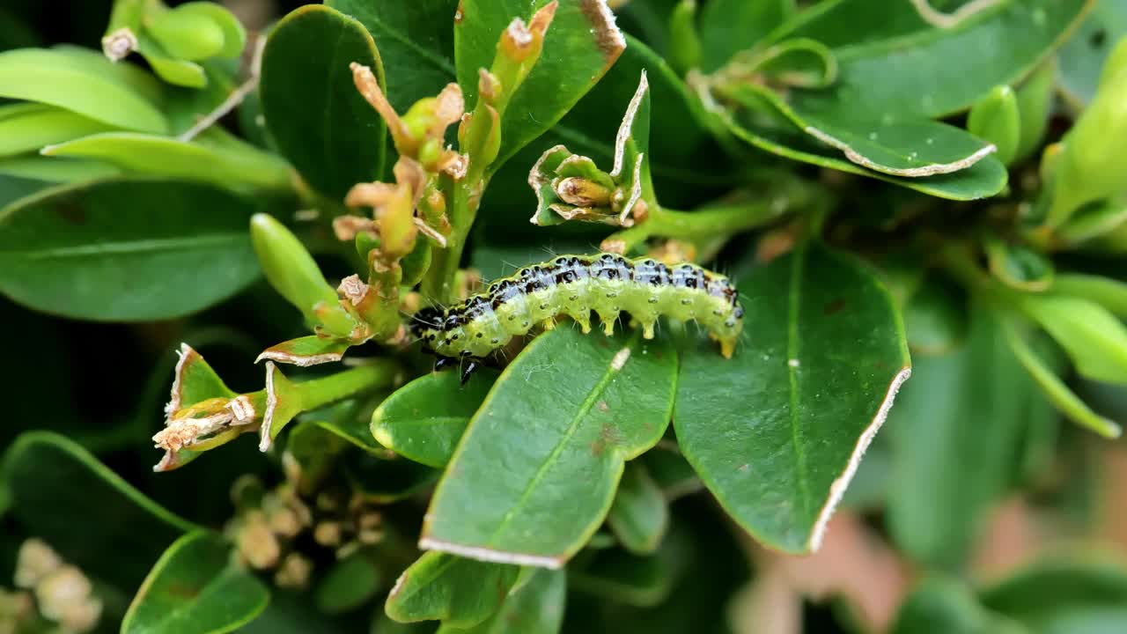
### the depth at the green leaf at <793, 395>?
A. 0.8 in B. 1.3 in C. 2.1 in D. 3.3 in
D.

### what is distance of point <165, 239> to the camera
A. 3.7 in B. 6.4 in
A.

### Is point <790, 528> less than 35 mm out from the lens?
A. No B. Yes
A.

